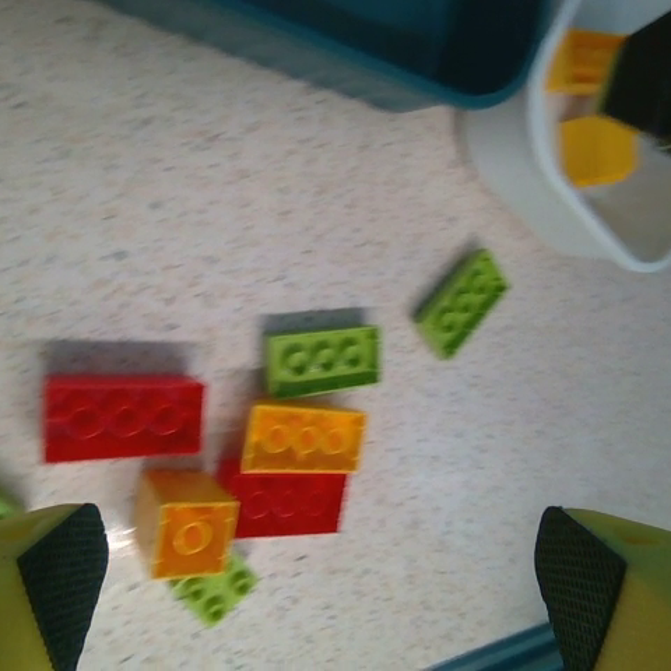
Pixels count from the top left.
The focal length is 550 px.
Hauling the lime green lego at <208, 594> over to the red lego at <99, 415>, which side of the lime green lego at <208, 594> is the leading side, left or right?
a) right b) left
b
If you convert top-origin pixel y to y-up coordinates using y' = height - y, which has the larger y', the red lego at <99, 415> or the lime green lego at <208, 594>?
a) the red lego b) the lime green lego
a
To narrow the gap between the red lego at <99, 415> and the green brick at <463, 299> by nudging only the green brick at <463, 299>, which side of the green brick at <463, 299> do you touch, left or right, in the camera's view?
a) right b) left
a
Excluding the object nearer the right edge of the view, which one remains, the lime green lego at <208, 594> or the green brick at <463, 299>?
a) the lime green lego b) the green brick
a
